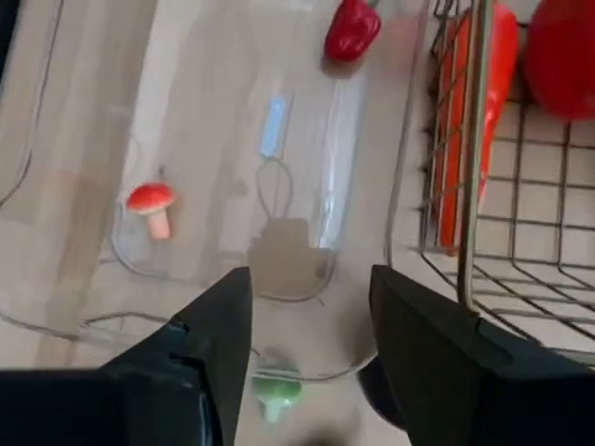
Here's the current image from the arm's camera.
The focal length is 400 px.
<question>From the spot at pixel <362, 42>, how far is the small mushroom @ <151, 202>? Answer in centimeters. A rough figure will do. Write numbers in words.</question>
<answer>Sixteen centimetres.</answer>
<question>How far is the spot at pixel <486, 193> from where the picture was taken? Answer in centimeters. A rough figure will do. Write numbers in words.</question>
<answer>Twenty-six centimetres.</answer>
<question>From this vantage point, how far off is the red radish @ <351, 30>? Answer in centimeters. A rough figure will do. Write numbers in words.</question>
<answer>Twenty-four centimetres.</answer>
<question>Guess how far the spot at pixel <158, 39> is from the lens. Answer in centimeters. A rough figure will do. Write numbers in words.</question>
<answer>Twenty-six centimetres.</answer>
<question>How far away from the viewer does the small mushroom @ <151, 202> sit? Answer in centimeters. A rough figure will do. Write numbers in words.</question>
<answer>Twenty-three centimetres.</answer>
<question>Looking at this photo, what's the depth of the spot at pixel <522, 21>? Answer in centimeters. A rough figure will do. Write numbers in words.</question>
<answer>Twenty-seven centimetres.</answer>
